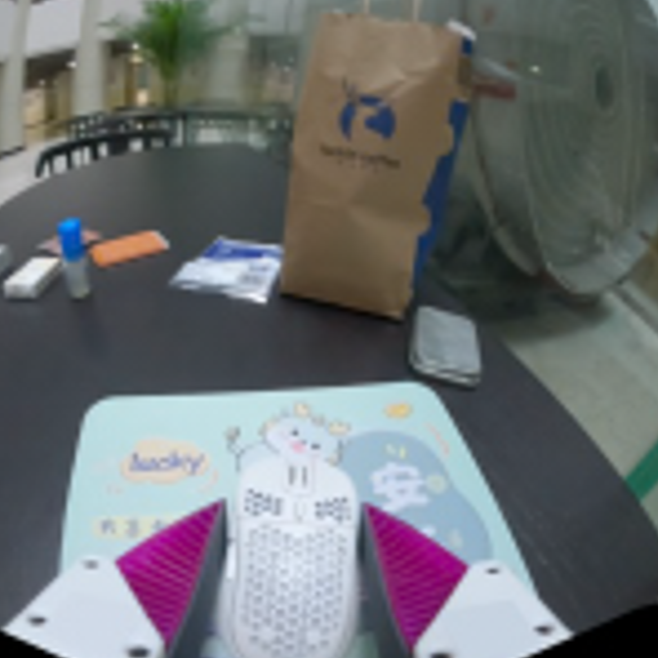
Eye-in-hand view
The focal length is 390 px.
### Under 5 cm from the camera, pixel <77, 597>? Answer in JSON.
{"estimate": false}

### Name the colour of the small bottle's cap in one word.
Blue

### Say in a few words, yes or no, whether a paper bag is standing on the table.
Yes, one is standing there.

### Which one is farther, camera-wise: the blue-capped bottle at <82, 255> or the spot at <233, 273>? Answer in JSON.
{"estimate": "spot at <233, 273>"}

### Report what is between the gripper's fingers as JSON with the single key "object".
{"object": "computer mouse"}

